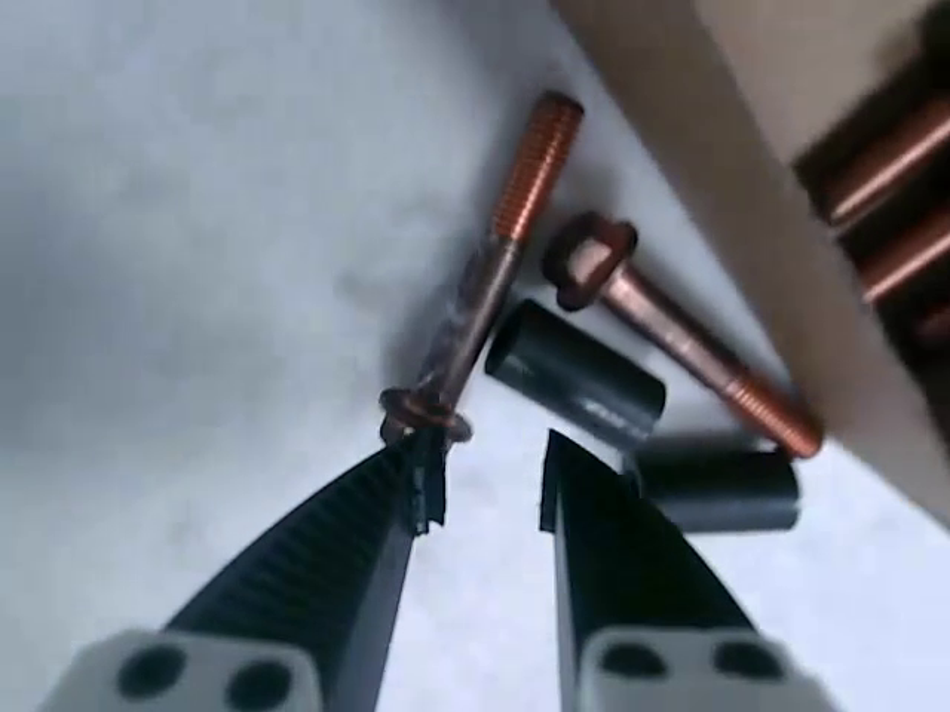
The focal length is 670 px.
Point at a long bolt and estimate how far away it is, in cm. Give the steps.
Position in the image: (426, 404)
Edge pixels: (421, 426), (531, 112)
Size in the image = √((531 − 421)² + (426 − 112)²) = 333 px
Physical size ≈ 6.4 cm
Distance = focal length × physical size / size in the image = 670 × 6.4 / 333 = 12.9 cm
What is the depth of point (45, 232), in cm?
13.5
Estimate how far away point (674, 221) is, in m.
0.14
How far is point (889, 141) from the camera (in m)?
0.12
